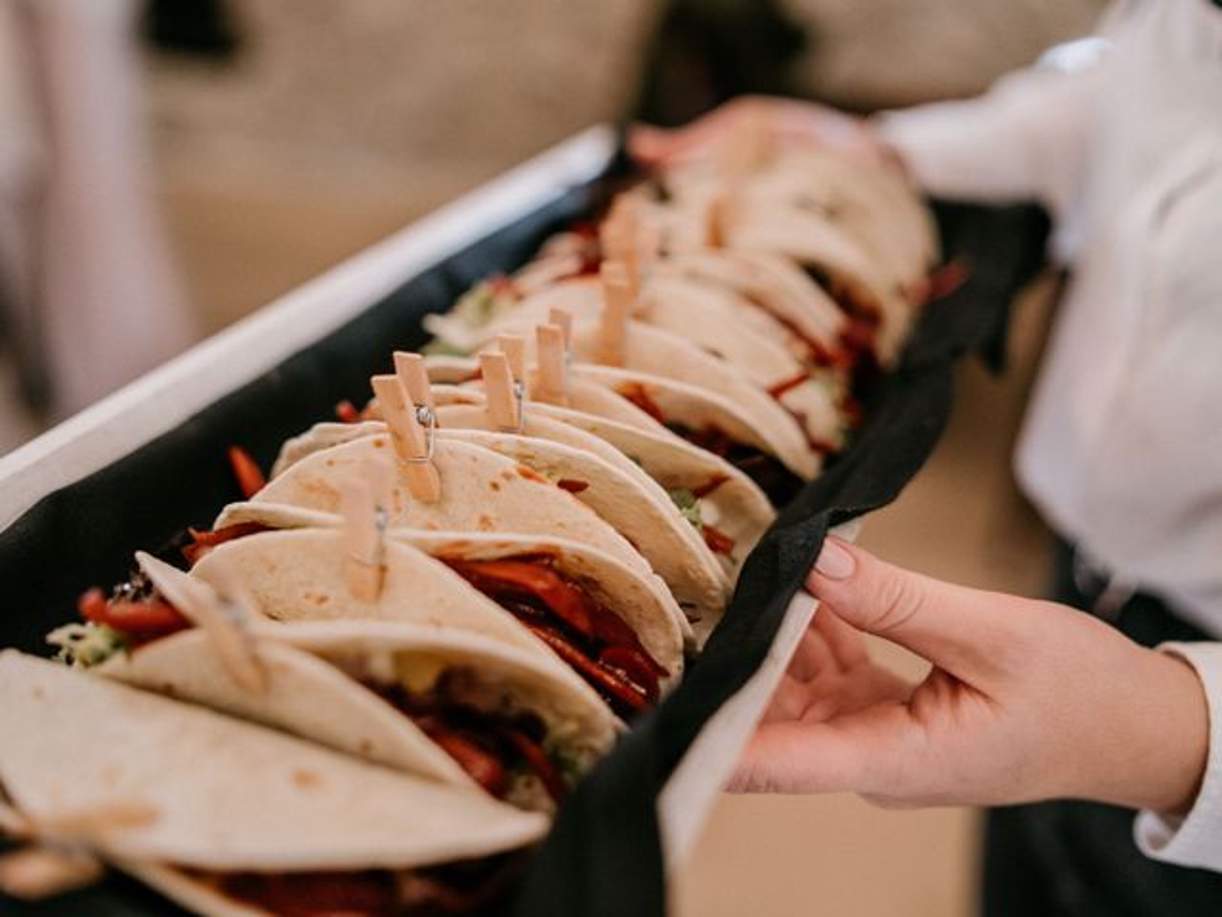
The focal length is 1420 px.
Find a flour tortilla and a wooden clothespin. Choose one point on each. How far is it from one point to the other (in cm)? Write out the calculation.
Flour tortilla: pixel (359, 707), depth ≈ 37.0 cm
Wooden clothespin: pixel (214, 614), depth ≈ 36.7 cm
Difference in the image plane ≈ 4.5 cm
Depth difference = 37.0 - 36.7 = 0.3 cm
Distance = √(difference in the image plane² + depth difference²) = √(4.5² + 0.3²) = 4.5 cm
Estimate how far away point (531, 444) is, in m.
0.444
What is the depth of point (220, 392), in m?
0.545
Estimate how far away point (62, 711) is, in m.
0.388
